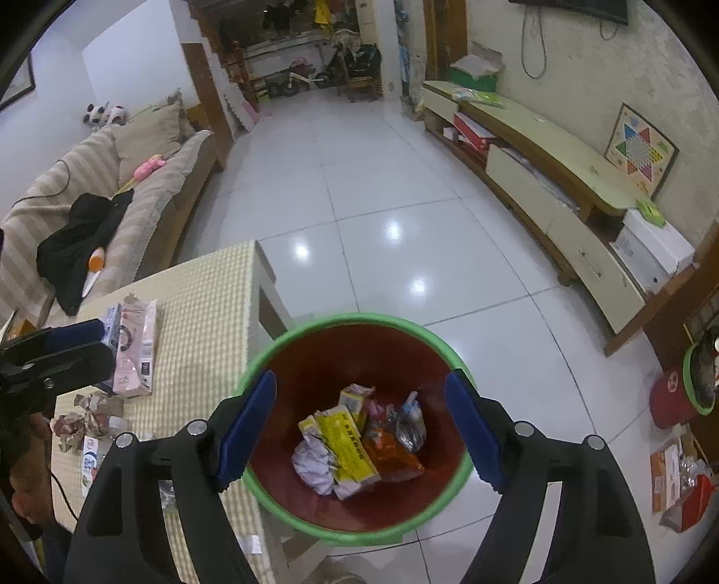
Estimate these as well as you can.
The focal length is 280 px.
### how far the silvery wrapper at (409, 422) from the yellow packet at (346, 444)
In inches, please. Digits only.
3.9

### how far the sofa at (166, 186) from the long cabinet at (561, 170)
In inches, please. Digits only.
62.4

### how far the orange wrapper at (391, 453) from the spot at (370, 450)
In inches, please. Digits only.
1.3

### how far the spot at (368, 113) from the spot at (488, 373)
In inches, please. Digits only.
95.1

### how far the spot at (537, 133) from the spot at (364, 243)
In inches, please. Digits only.
35.0

